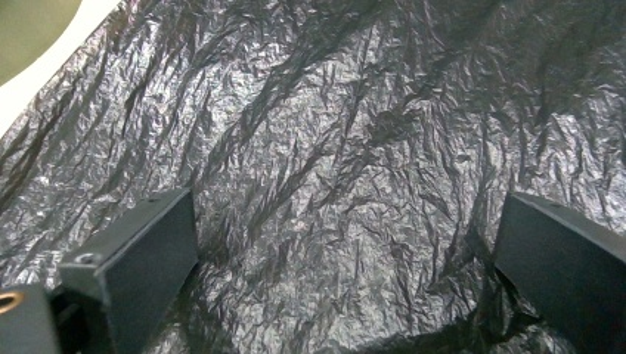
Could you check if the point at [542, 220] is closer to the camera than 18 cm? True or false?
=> true
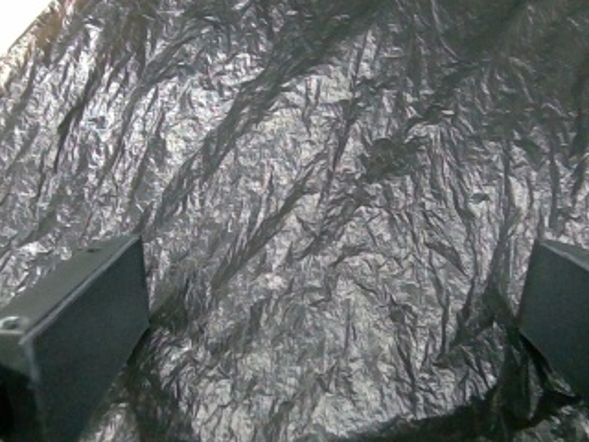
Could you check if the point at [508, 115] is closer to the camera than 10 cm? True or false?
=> false
